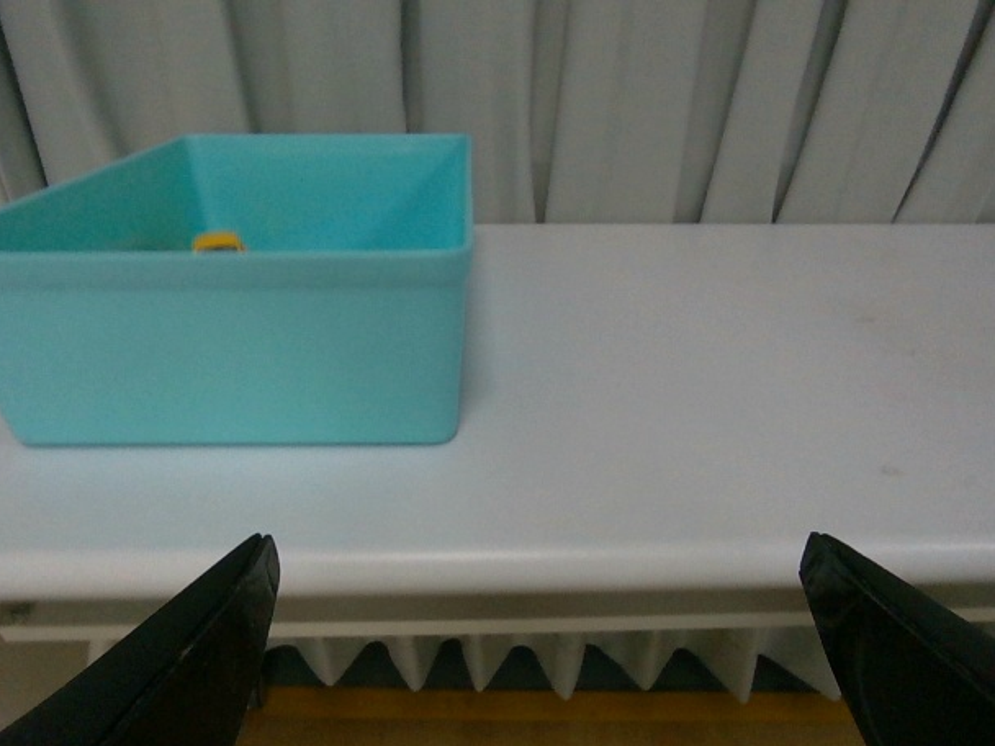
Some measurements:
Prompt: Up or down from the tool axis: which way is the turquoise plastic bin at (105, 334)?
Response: down

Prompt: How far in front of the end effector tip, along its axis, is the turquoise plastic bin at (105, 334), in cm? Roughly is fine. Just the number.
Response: 20

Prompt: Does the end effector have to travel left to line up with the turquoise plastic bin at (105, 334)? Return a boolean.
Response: true

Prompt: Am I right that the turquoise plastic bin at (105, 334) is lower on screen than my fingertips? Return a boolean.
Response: false

